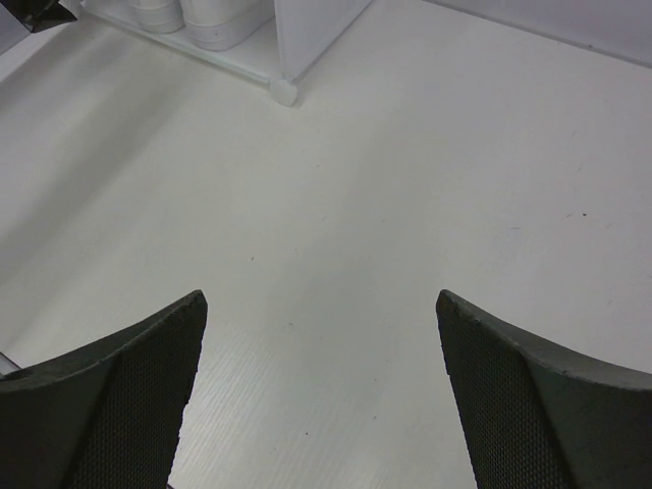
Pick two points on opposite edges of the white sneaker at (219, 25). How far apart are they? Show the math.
Real size ≈ 10.3 cm
Endpoints: (185, 25), (261, 25)
Size in the image = 261 − 185 = 76 px
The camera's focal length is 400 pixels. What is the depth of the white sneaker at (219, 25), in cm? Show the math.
Distance = focal length × real size ÷ size in the image = 400 × 10.3 ÷ 76 = 54.2 cm
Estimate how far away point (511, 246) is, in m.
0.412
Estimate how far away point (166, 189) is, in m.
0.462
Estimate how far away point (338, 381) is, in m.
0.357
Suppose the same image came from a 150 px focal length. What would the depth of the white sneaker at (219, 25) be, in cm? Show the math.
Distance = focal length × real size ÷ size in the image = 150 × 10.3 ÷ 76 = 20.3 cm
